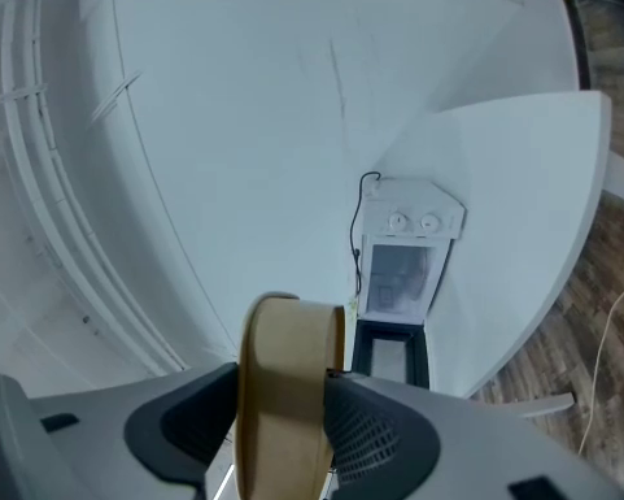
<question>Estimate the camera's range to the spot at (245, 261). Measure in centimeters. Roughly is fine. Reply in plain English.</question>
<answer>From where the picture was taken, the spot at (245, 261) is about 127 cm away.</answer>
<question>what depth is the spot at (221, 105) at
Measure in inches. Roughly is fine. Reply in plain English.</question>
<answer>The camera is separated from the spot at (221, 105) by 31 in.</answer>
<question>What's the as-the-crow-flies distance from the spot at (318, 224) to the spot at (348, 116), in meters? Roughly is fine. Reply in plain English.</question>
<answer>The straight-line distance between the spot at (318, 224) and the spot at (348, 116) is 0.50 m.</answer>
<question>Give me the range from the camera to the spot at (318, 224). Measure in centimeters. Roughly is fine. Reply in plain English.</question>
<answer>The distance from the camera to the spot at (318, 224) is 100 cm.</answer>
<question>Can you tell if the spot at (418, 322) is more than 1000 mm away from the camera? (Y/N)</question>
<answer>N</answer>
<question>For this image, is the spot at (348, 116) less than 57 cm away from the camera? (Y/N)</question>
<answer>N</answer>
